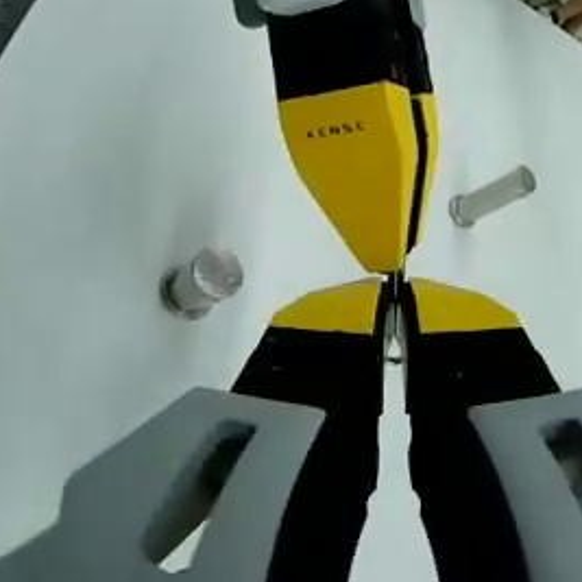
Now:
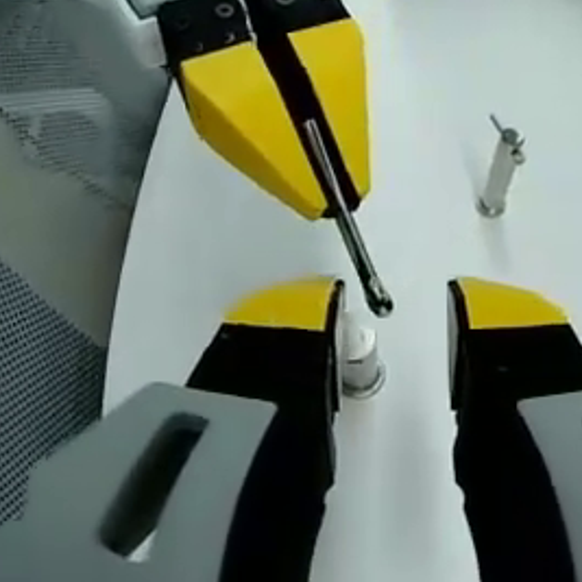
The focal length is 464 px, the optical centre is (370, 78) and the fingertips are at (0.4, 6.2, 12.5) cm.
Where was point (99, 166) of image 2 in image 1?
out of view
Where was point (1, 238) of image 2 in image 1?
out of view
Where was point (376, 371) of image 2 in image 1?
[210, 299]
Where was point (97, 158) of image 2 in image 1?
out of view
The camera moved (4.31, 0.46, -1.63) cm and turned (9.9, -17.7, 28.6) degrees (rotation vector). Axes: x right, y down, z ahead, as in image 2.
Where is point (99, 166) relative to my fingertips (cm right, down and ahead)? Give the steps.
Same point in image 1: out of view, so can't triangulate
Depth by eye ~ 28.7 cm
Right of the camera ~ -19.5 cm
Down from the camera ~ 6.4 cm
From the fingertips = (right, down, depth) - fingertips = (-19.5, 6.4, 28.7) - (0.4, 6.2, 12.5) = (-19.9, 0.2, 16.2) cm
If I closed now, would that point be between the fingertips? no
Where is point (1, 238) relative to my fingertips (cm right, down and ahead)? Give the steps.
Same point in image 1: out of view, so can't triangulate
Depth by eye ~ 19.4 cm
Right of the camera ~ -21.7 cm
Down from the camera ~ 9.4 cm
From the fingertips = (right, down, depth) - fingertips = (-21.7, 9.4, 19.4) - (0.4, 6.2, 12.5) = (-22.1, 3.2, 6.9) cm
If I closed now, would that point be between the fingertips? no
